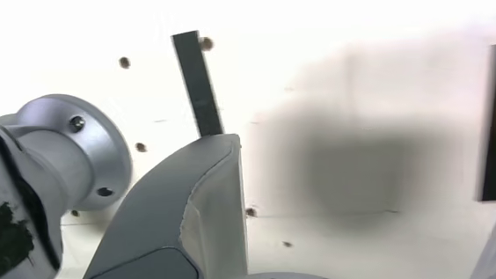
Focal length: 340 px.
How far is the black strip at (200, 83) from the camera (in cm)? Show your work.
True span ≈ 1.7 cm
Endpoints: (186, 87), (209, 81)
Apparent span = sqrt((209 - 186)^2 + (87 - 81)^2) = 24 px
Distance from the camera = focal length * true span / apparent span = 340 * 1.7 / 24 = 24.1 cm
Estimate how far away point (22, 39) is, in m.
0.26
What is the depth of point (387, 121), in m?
0.23
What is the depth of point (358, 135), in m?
0.23
